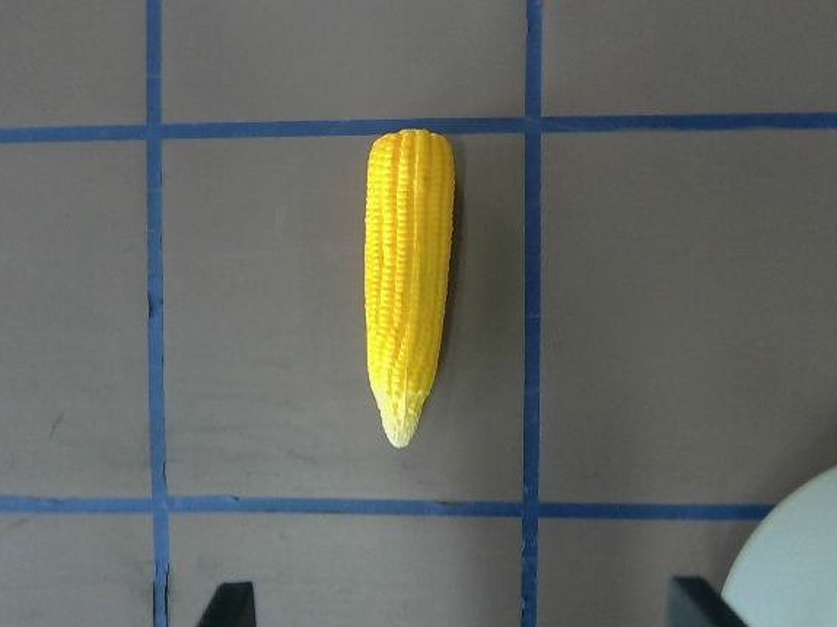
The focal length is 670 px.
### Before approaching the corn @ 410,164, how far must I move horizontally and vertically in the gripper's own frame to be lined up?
Left by 0.9 cm, then up by 14.0 cm.

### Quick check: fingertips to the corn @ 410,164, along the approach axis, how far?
24.0 cm.

